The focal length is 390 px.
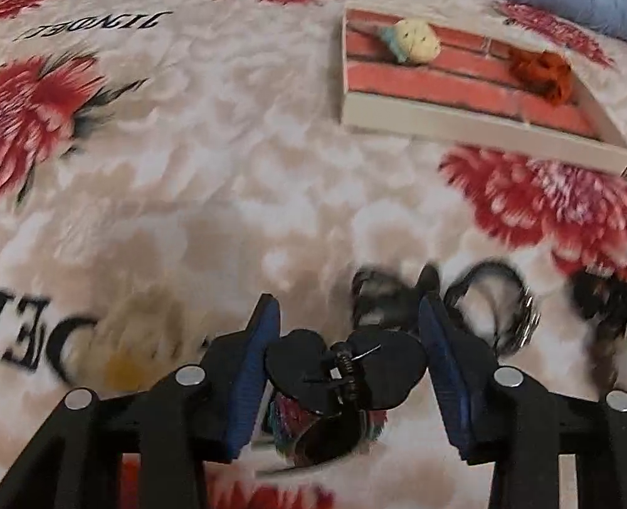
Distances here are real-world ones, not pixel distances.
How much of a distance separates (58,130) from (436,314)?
0.344m

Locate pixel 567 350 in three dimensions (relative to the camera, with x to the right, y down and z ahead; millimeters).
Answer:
(170, 71, 218)

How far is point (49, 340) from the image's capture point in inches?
7.26

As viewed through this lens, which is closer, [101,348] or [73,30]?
[101,348]

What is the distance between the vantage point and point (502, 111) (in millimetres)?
366

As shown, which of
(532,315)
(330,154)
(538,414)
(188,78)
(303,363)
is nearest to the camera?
(538,414)

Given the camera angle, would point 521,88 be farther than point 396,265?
Yes

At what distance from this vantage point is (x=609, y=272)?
0.238 meters

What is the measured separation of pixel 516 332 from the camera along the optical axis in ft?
0.713

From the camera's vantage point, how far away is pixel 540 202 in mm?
293

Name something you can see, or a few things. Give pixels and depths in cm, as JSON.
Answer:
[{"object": "white flower clip", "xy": [142, 330], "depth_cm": 20.3}]

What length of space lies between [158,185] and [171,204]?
2.1cm

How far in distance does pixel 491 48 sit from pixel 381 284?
44.5 centimetres

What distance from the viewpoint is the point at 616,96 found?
1.429 ft

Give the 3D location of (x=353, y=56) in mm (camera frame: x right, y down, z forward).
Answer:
(43, -222, 393)

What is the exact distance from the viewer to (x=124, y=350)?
190 millimetres

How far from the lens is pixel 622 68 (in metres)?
0.543

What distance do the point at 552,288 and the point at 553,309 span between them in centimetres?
1.9
